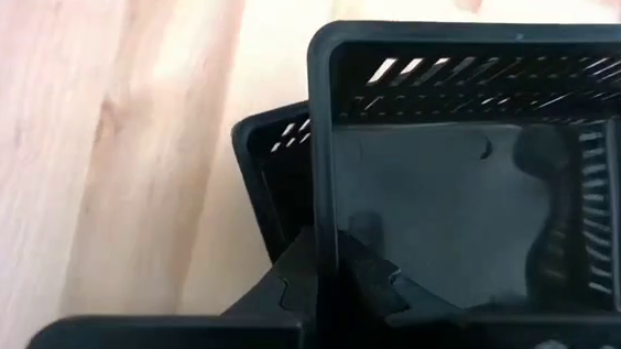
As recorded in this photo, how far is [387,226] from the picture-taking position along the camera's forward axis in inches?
5.81

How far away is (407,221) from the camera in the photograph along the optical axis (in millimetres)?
149

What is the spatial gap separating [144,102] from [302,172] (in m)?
0.073

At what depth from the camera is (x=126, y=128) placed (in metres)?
0.144

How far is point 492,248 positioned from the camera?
0.154 metres

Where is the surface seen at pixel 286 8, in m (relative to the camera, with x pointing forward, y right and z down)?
(0.171, -0.011, -0.080)

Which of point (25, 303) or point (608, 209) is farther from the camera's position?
point (608, 209)

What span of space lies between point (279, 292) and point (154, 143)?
10.8cm

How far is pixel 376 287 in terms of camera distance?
70 mm

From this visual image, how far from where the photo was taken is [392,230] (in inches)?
5.82

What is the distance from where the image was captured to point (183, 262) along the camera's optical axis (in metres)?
0.149

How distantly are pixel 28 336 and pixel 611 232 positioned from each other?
242 mm

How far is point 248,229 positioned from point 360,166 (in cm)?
5.7

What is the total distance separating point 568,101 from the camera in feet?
0.469

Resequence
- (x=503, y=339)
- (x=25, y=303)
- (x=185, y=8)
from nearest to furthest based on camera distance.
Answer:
(x=503, y=339)
(x=25, y=303)
(x=185, y=8)

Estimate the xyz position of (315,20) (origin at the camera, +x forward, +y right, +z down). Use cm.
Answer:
(17.6, 0.2, -7.5)

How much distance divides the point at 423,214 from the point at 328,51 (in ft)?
0.292

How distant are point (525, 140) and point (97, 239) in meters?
0.185

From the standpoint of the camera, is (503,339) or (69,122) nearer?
(503,339)

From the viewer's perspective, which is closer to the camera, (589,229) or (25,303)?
(25,303)

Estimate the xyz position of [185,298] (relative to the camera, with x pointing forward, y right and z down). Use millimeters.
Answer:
(148, -53, 53)

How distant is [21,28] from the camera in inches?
5.26

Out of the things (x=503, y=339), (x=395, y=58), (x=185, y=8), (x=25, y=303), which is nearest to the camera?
(x=503, y=339)
